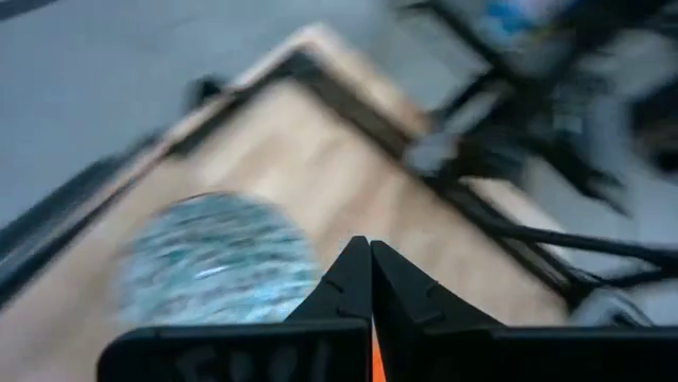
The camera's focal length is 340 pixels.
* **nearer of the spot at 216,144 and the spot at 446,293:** The spot at 446,293.
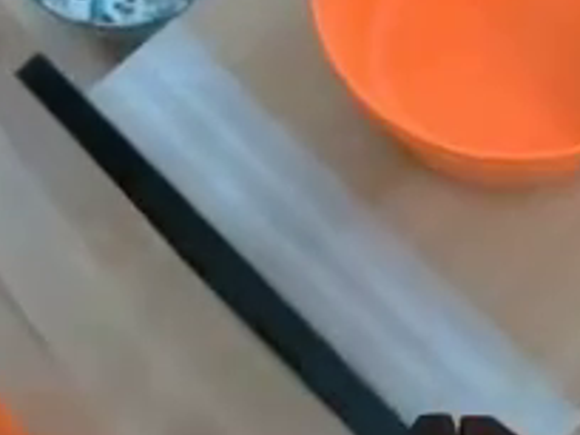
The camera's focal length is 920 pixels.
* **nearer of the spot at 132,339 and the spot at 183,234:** The spot at 183,234.
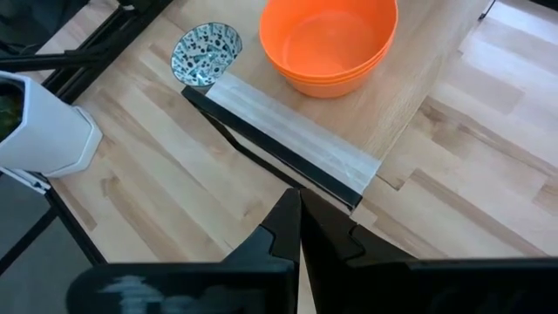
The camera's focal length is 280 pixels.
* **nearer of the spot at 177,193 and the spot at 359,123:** The spot at 359,123.
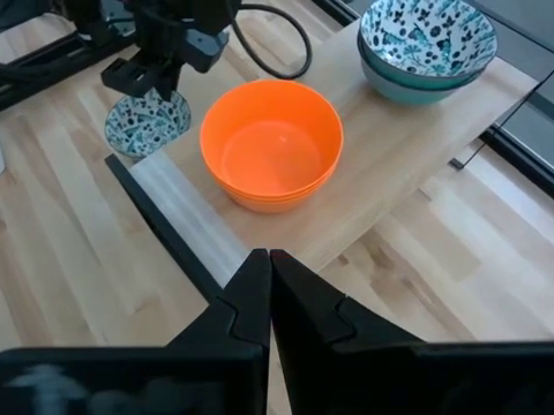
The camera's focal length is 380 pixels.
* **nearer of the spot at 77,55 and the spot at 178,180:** The spot at 178,180.
